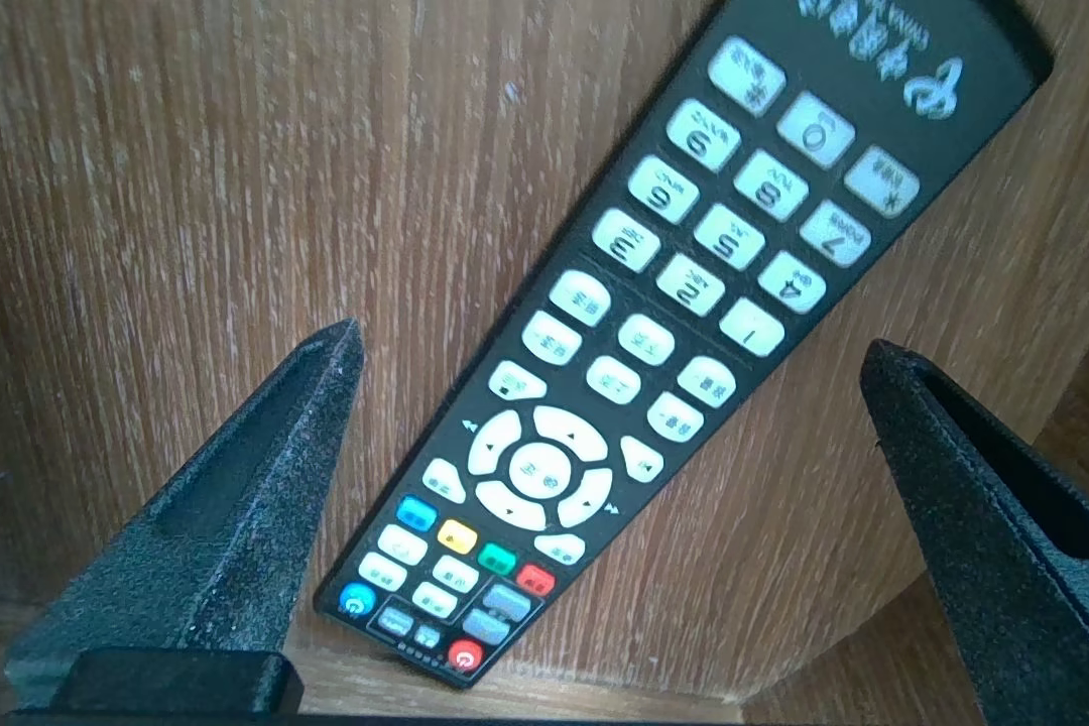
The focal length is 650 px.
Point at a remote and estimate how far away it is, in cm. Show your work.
Pixel: (684, 301)
Edge pixels: (568, 218), (752, 390)
Size in pixels = √((752 - 568)² + (390 - 218)²) = 252 px
Physical size ≈ 4.7 cm
Depth = focal length × physical size / size in pixels = 650 × 4.7 / 252 = 12.1 cm
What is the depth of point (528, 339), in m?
0.124
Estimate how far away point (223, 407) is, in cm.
16.0
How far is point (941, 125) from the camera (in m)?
0.097
